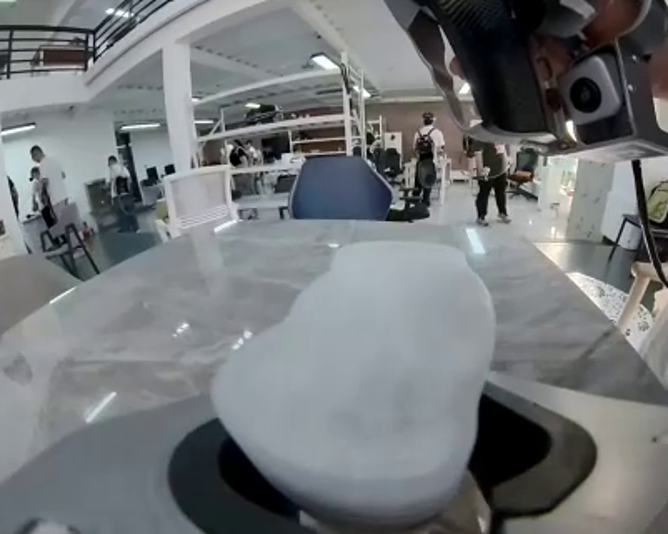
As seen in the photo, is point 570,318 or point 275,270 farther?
point 275,270

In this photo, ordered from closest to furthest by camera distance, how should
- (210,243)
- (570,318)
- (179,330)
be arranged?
(570,318), (179,330), (210,243)

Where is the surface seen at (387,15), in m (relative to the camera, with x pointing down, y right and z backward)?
(-3.145, 0.525, -2.243)

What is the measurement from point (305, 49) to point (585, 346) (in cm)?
475.7

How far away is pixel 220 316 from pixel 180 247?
26.3 cm

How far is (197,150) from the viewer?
2.746m

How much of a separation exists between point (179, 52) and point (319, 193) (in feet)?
9.715

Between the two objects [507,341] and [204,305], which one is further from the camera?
[204,305]

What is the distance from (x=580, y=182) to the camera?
2.017 metres

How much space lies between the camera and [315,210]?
0.994 m

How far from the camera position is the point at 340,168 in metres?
1.034

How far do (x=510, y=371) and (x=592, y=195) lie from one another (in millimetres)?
3505

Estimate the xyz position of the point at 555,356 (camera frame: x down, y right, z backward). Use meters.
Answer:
(0.067, 0.150, -0.130)

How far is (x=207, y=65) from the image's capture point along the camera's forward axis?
308.5 cm

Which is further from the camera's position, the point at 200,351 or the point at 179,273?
the point at 179,273

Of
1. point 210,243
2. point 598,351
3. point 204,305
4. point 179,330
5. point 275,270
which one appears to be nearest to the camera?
point 598,351

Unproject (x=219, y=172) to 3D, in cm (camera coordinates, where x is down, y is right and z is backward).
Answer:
(-61.4, -77.8, -157.9)

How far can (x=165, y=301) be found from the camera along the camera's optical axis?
0.260m

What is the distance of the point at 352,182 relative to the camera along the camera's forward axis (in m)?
1.029

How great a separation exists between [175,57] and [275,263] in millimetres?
3436

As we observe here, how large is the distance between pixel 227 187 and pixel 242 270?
1605 mm

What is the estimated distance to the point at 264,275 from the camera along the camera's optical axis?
0.965 feet

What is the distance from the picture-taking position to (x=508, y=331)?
162mm
